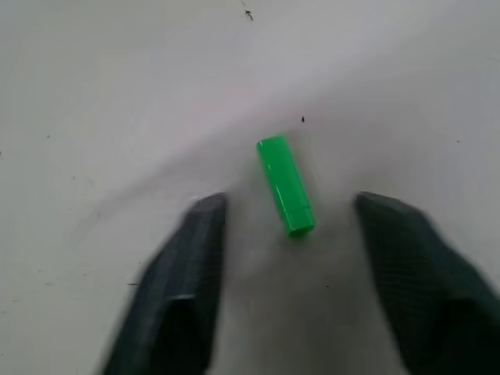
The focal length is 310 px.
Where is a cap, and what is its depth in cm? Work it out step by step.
Position in the image: (284, 184)
Opposite edges: (269, 137), (303, 233)
Size in pixels = √((303 − 269)² + (233 − 137)²) = 102 px
True size ≈ 3.4 cm
Distance = focal length × true size ÷ size in pixels = 310 × 3.4 ÷ 102 = 10.3 cm
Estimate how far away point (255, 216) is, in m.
0.107
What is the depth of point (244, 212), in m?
0.108
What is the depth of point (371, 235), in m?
0.085
